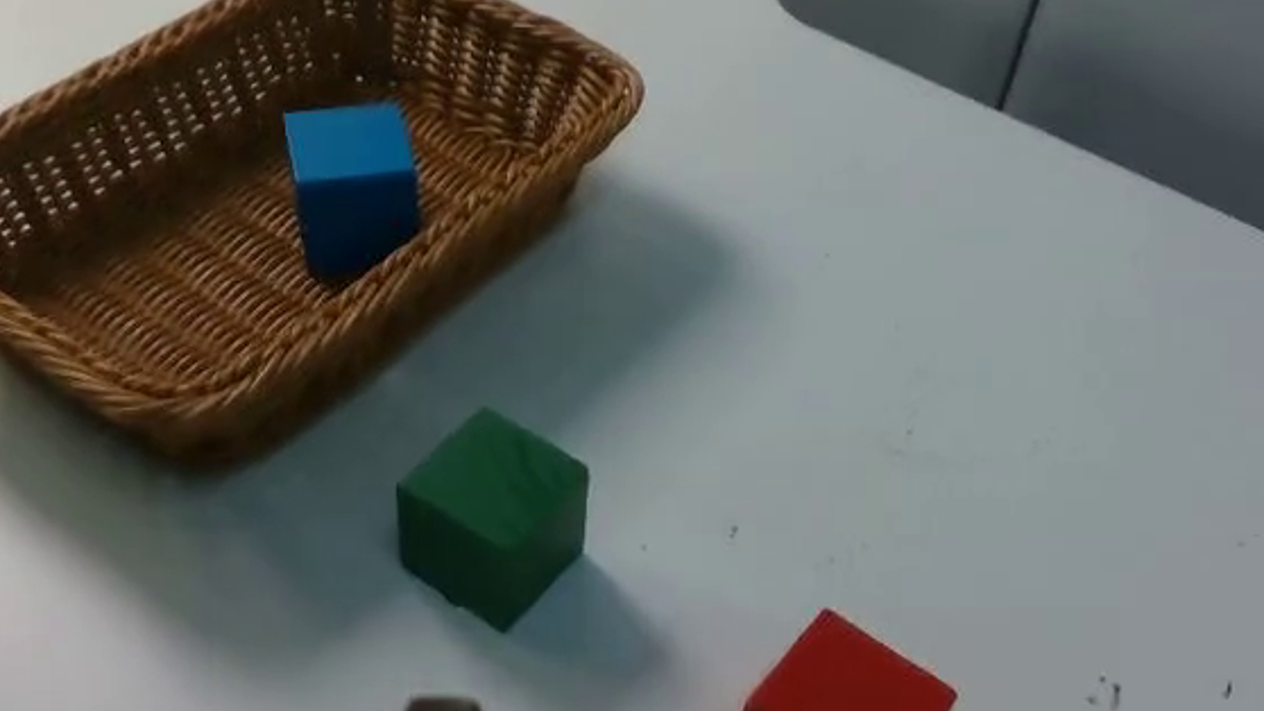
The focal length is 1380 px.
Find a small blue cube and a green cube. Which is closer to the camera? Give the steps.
Small blue cube: pixel (354, 173), depth ~ 57.0 cm
Green cube: pixel (490, 508), depth ~ 47.4 cm
Depths: 47.4 < 57.0
Closer to the camera: green cube
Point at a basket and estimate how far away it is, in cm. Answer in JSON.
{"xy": [109, 229], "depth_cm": 62.2}
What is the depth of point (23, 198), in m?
0.589
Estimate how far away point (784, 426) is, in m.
0.574
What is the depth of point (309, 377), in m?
0.540
